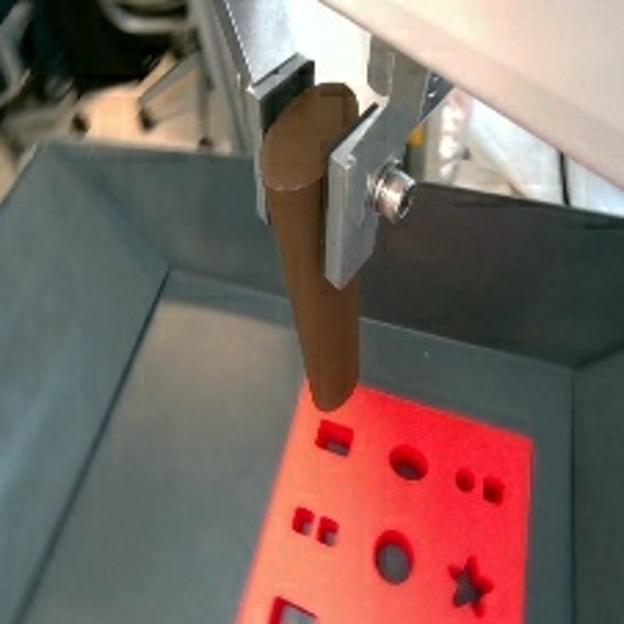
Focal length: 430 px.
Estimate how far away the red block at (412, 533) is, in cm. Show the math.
True size ≈ 23.5 cm
Opposite edges: (267, 527), (526, 539)
Size in the image = √((526 - 267)² + (539 - 527)²) = 259 px
Distance = focal length × true size / size in the image = 430 × 23.5 / 259 = 39.0 cm
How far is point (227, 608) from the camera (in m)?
0.441
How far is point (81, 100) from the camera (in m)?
2.005
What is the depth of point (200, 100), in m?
1.871
